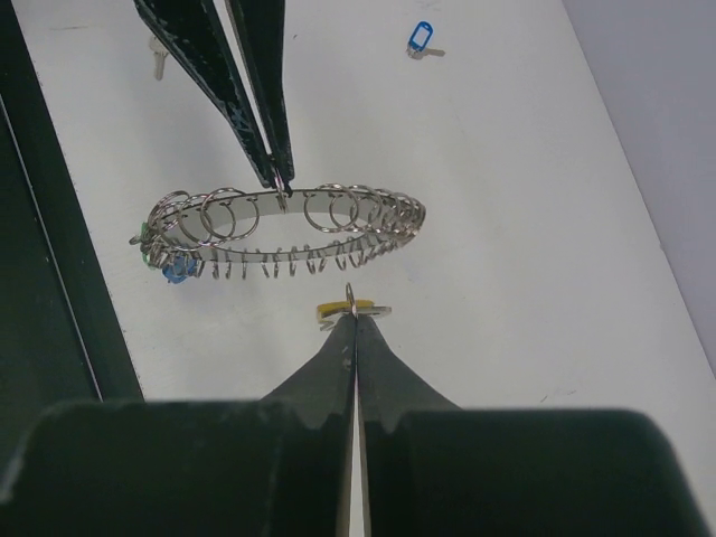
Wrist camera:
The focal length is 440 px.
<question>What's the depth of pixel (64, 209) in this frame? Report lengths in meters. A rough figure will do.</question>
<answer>0.42 meters</answer>
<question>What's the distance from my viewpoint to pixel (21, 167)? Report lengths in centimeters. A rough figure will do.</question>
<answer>41 centimeters</answer>
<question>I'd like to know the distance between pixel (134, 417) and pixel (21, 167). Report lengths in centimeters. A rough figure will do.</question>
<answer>50 centimeters</answer>
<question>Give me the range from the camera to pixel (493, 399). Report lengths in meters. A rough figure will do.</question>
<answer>0.52 meters</answer>
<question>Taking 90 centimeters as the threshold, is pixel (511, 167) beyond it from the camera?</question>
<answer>no</answer>
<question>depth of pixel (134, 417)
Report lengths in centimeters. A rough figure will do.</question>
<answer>3 centimeters</answer>
